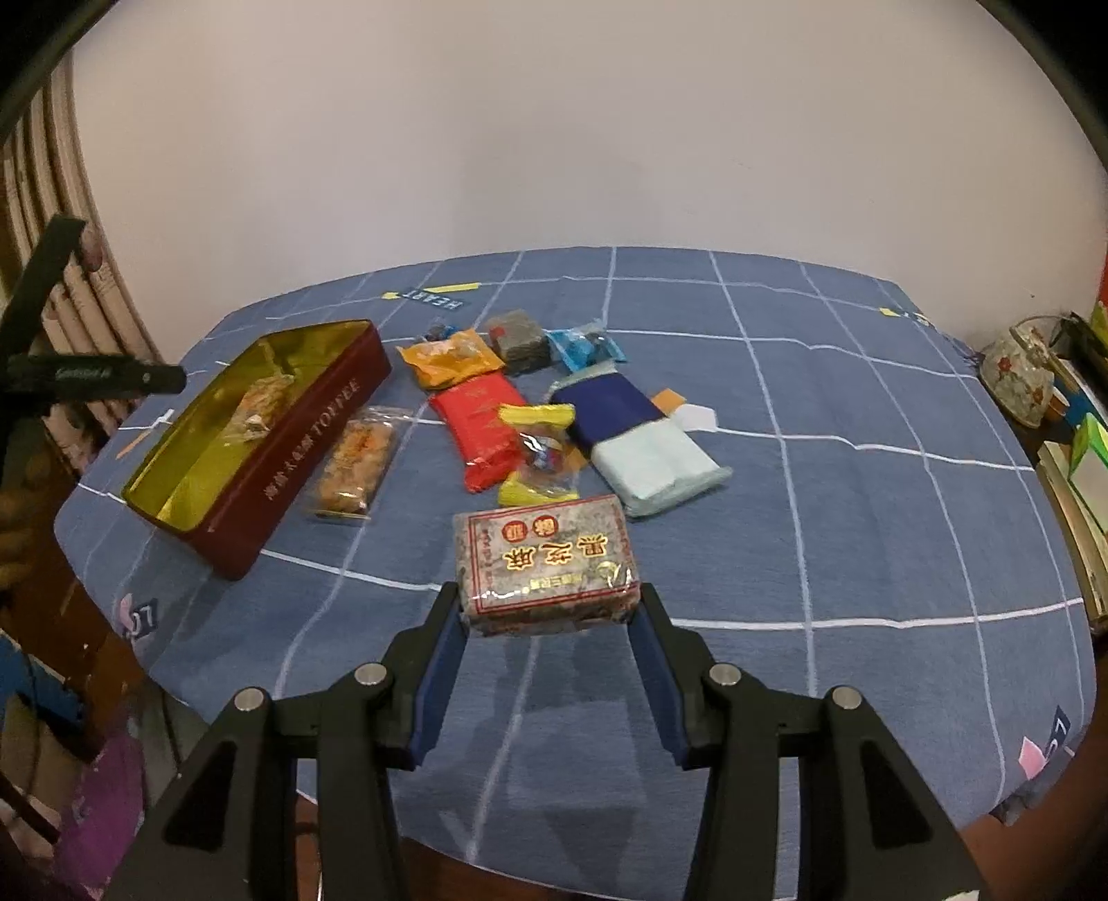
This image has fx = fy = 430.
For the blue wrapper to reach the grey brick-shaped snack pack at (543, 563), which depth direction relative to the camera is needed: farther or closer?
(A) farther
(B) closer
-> (B)
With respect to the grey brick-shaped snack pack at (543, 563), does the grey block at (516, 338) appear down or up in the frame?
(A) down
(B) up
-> (B)
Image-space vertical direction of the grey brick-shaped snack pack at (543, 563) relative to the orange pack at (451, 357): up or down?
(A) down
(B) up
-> (A)
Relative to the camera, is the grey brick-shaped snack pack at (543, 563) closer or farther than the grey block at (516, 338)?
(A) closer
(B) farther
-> (A)
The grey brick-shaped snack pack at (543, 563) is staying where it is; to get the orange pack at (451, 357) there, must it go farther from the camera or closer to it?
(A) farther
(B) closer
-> (B)
